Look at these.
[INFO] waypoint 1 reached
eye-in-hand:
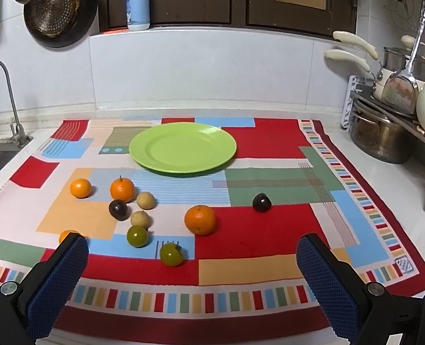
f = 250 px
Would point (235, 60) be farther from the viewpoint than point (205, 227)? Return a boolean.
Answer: true
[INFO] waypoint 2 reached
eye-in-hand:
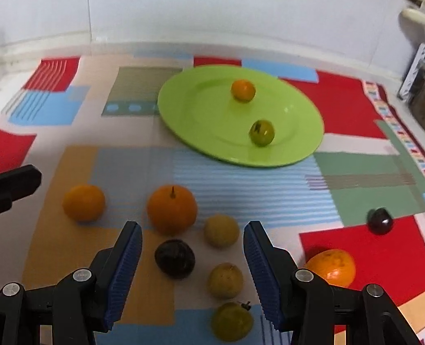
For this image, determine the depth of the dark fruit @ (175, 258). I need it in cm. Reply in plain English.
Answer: Around 16.7cm.
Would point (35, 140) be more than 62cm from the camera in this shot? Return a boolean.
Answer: false
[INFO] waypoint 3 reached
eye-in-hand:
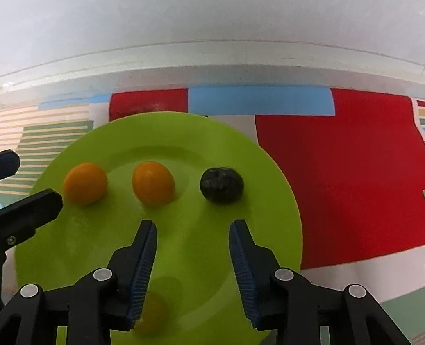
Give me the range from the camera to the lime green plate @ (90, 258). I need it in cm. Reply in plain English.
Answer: Estimated at 16.4cm.
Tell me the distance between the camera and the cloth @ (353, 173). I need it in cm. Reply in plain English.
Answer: 20.4cm from the camera.
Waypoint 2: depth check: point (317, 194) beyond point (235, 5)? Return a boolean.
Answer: false
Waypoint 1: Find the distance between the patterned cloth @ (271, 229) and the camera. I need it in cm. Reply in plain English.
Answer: The depth is 34.6cm.
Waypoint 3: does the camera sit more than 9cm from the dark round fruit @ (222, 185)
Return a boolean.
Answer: true
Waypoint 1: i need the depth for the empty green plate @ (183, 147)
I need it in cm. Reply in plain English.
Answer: I'd estimate 52.7cm.
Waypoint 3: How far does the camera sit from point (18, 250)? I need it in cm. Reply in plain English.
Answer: Around 14.8cm.
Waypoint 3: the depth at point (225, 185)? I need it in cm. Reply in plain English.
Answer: The depth is 17.5cm.
